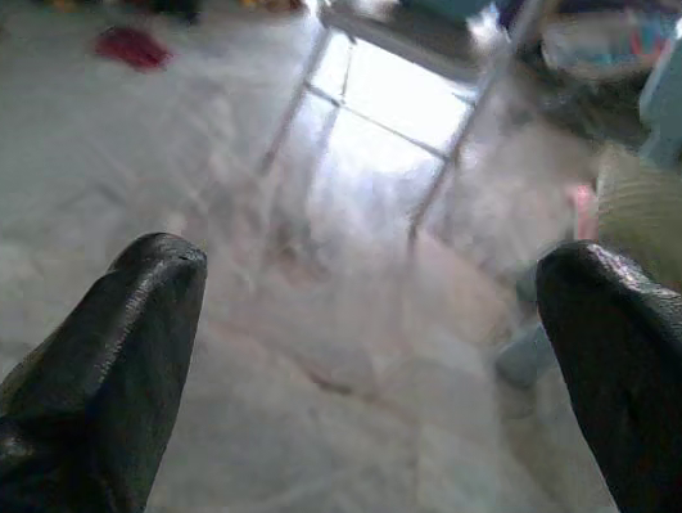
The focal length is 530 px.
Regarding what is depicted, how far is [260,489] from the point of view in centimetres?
81.5

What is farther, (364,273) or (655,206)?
(364,273)

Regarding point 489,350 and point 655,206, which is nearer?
point 655,206

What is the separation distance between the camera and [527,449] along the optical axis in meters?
0.955

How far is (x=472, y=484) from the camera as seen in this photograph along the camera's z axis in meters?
0.890

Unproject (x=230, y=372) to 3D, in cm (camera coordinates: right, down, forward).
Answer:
(-19.0, 20.0, 91.0)

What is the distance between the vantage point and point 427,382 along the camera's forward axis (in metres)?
0.997

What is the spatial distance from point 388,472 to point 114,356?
2.899 feet

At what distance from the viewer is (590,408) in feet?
0.278

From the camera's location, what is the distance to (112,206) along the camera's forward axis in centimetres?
108.4

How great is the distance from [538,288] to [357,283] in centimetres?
101.9

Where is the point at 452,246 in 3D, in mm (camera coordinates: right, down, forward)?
(274, -25, 1282)

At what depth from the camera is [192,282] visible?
9.3 cm

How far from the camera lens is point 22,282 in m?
0.912

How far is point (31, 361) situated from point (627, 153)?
3.373 ft

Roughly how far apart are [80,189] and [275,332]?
52.4cm

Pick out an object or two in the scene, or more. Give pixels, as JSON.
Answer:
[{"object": "metal-legged chair", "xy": [434, 7]}]

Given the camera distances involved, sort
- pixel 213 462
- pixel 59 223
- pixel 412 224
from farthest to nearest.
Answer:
pixel 412 224
pixel 59 223
pixel 213 462
